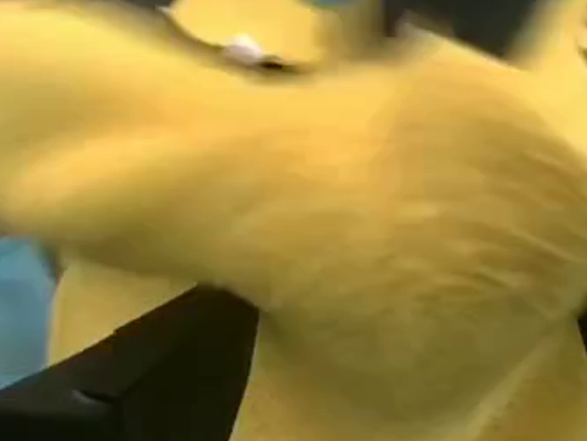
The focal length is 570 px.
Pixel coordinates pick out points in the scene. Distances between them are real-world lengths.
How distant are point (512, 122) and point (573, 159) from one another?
0.01 metres

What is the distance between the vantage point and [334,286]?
0.09 metres

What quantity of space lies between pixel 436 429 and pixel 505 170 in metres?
0.05

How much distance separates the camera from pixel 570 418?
10.7cm

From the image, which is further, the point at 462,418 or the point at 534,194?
the point at 462,418

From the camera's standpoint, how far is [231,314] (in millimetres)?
91

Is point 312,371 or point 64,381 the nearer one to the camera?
point 64,381

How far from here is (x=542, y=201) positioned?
78 millimetres

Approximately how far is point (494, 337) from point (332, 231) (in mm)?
31

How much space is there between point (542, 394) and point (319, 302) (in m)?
0.05

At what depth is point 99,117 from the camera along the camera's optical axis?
8.8 cm

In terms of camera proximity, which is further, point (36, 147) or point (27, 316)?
point (27, 316)

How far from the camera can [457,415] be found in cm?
10.1

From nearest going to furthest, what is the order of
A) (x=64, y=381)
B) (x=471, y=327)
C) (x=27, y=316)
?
(x=64, y=381) → (x=471, y=327) → (x=27, y=316)

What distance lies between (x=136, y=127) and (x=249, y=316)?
1.43 inches

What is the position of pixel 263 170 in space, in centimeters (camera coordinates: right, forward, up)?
(-0.4, 8.2, 0.7)

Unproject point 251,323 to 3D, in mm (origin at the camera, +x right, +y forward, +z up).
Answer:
(-7, 101, -17)

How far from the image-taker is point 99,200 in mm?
87

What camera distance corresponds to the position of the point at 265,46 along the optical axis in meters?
0.36

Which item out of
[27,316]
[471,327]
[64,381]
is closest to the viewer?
[64,381]

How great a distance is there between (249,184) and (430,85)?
0.096ft

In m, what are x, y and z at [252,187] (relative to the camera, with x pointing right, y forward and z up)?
(-0.005, 0.083, 0.005)

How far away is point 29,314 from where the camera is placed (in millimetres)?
232
